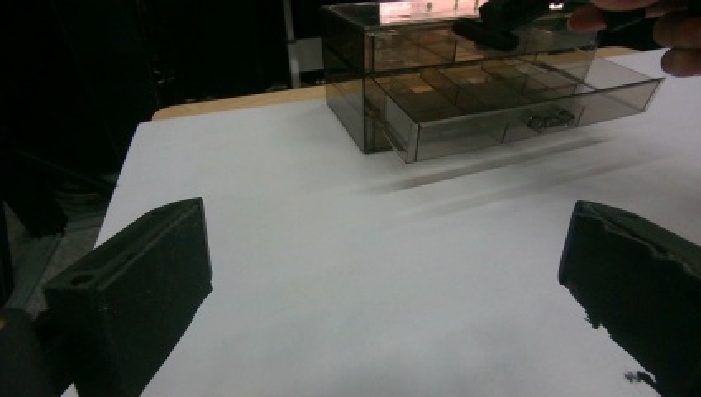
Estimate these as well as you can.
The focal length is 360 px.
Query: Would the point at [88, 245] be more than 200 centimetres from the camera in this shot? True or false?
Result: False.
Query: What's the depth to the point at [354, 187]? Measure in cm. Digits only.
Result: 28.4
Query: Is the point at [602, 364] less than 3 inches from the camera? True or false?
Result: False.
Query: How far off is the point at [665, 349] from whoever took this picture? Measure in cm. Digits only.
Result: 6.5
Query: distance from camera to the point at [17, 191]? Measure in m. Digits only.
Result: 1.084
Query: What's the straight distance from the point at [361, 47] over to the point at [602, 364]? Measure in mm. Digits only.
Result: 250
